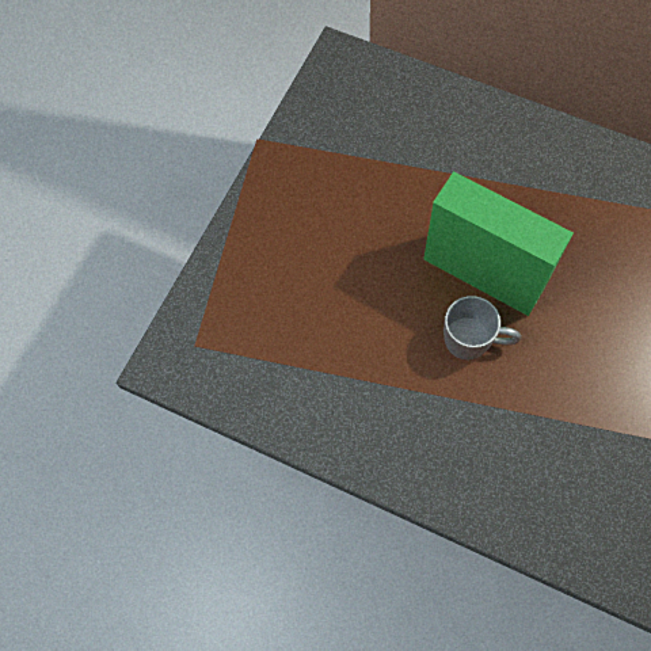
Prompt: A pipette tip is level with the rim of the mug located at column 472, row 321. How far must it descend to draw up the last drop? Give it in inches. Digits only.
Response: 2.4

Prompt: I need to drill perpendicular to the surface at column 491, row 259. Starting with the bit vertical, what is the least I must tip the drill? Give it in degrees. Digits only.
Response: 90

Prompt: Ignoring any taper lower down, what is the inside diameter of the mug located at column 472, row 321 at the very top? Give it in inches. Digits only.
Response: 2.7

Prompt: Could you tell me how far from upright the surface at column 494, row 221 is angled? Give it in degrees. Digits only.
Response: 90

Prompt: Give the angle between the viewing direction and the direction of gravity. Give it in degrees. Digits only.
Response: 21

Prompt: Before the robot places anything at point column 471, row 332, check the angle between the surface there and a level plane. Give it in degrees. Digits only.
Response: 0

